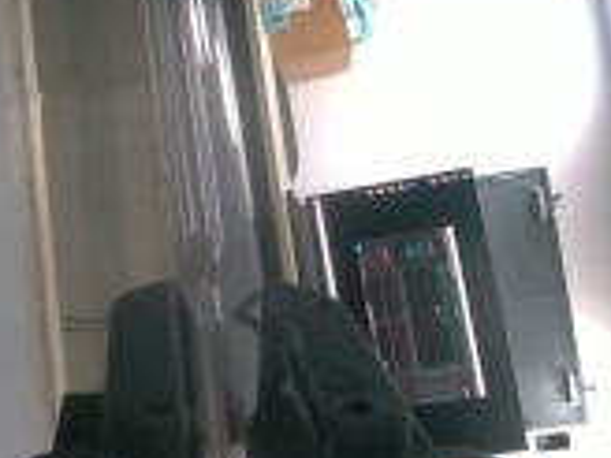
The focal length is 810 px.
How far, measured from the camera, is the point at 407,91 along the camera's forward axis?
4.441 meters

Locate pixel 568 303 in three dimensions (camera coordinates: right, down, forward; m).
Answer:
(1.266, 0.380, 4.296)

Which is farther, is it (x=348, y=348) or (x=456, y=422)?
(x=456, y=422)

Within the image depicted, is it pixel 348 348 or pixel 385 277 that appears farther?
pixel 385 277

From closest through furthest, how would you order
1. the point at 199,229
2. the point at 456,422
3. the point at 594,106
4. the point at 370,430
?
the point at 370,430
the point at 199,229
the point at 456,422
the point at 594,106

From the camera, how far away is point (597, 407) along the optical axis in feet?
13.837

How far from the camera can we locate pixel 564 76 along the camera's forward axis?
4.427m

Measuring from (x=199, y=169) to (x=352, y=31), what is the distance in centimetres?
451.8

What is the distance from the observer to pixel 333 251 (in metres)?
1.817

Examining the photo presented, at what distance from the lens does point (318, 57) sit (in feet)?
14.728

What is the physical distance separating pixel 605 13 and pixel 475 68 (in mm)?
663

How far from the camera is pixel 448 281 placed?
1.787 meters

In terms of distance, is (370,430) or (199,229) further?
(199,229)

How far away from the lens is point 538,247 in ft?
14.250

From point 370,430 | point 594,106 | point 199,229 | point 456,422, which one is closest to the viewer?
point 370,430

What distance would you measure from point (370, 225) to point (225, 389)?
1.735 m

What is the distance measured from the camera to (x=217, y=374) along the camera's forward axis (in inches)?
3.68

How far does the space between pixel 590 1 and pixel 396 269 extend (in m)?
3.166

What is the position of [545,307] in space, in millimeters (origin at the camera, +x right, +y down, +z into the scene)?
(1166, 401, 4308)

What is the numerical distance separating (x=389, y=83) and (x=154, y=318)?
4443 mm

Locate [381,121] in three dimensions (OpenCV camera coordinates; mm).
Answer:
(371, -554, 4430)

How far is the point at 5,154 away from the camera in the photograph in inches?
13.98

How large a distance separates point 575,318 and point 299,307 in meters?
4.417
